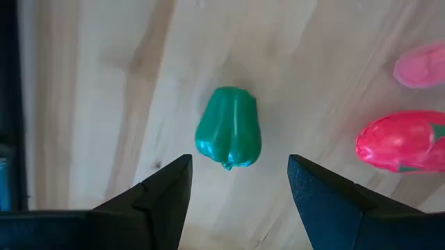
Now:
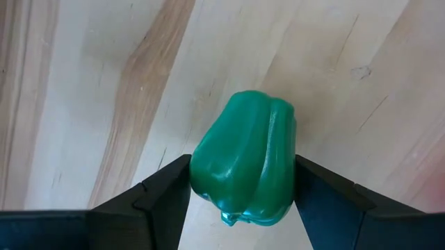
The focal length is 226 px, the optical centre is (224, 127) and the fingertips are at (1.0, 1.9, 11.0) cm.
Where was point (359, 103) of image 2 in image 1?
[290, 78]
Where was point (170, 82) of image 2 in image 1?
[160, 76]
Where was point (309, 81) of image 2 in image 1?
[254, 66]
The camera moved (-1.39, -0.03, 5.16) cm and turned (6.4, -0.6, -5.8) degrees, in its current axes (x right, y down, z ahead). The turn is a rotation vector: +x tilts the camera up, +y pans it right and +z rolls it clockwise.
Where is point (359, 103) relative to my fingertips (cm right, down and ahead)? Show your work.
Match in image 1: (290, 78)
Lens distortion: small
With the camera's turn undone = (290, 78) rotated by (-6.4, 0.6, 5.8) degrees = (295, 111)
Parallax in x = 295 − 359 = -64 px
Pixels from centre = 295 − 224 = 71 px
Depth = (focal length × move right − pixels from centre × move ahead) ÷ parallax = (226 × (-1.39) − 71 × 5.16) ÷ (-64) = (-314.14 − 366.36) ÷ (-64) = -680.5 ÷ (-64) = 10.6 cm
Right of the camera = (x − centre x) × depth ÷ focal length = (359 − 224) × 10.6 ÷ 226 = 6.3 cm
Down from the camera = (y − centre y) × depth ÷ focal length = (103 − 127) × 10.6 ÷ 226 = -1.1 cm
From the fingertips = (right, down, depth) − fingertips = (6.3, -1.1, 10.6) − (1.0, 1.9, 11.0) = (5.3, -3.0, -0.4) cm
Between the fingers? no
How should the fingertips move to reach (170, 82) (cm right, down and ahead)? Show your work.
Match in image 1: (160, 76)
Lens distortion: small
With the camera's turn undone = (160, 76) rotated by (-6.4, 0.6, 5.8) degrees = (168, 96)
Parallax in y = 96 − 82 = 14 px
Pixels from centre = 96 − 127 = -31 px
Depth = (focal length × move down − pixels from centre × move ahead) ÷ parallax = (226 × (-0.03) − (-31) × 5.16) ÷ 14 = (-6.78 − (-159.96)) ÷ 14 = 153.18 ÷ 14 = 10.9 cm
Right of the camera = (x − centre x) × depth ÷ focal length = (170 − 224) × 10.9 ÷ 226 = -2.6 cm
Down from the camera = (y − centre y) × depth ÷ focal length = (82 − 127) × 10.9 ÷ 226 = -2.2 cm
From the fingertips = (right, down, depth) − fingertips = (-2.6, -2.2, 10.9) − (1.0, 1.9, 11.0) = (-3.6, -4.1, -0.1) cm
Between the fingers? no
